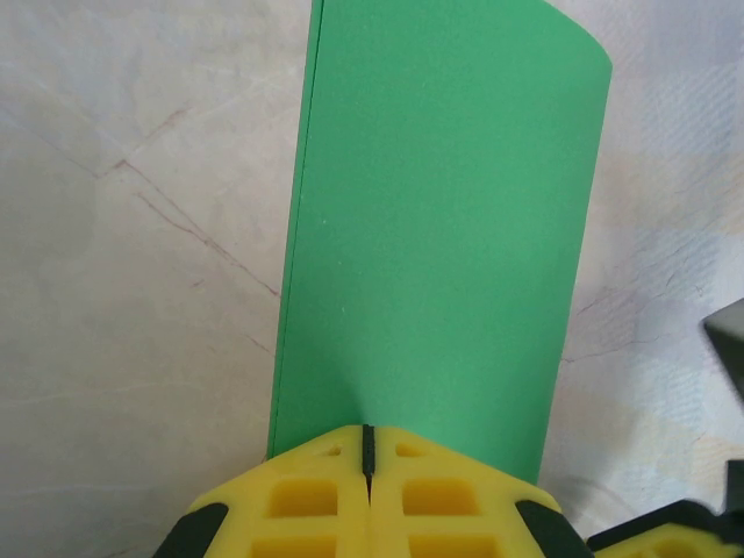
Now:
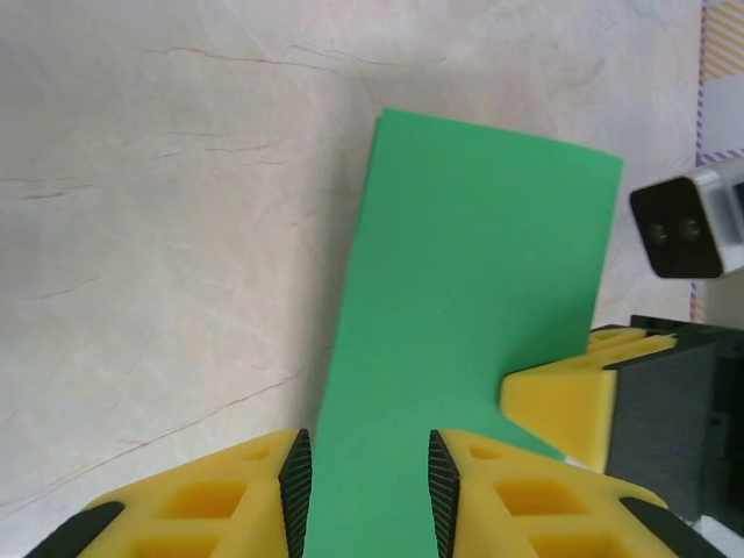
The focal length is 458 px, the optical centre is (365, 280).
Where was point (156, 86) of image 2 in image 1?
out of view
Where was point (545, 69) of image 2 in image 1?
out of view
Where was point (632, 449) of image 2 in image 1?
out of view
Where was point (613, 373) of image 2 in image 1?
moved
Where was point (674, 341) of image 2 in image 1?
moved
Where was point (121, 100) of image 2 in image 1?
out of view
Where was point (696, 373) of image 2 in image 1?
out of view
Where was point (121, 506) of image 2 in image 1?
on the gripper
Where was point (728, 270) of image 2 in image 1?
out of view
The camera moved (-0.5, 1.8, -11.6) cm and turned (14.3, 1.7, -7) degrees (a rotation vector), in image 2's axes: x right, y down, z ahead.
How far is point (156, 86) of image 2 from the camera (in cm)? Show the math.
Match in image 1: out of view, so can't triangulate
Depth by eye ~ 14.2 cm
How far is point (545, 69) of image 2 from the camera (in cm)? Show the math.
Match in image 1: out of view, so can't triangulate
Depth by eye ~ 29.1 cm
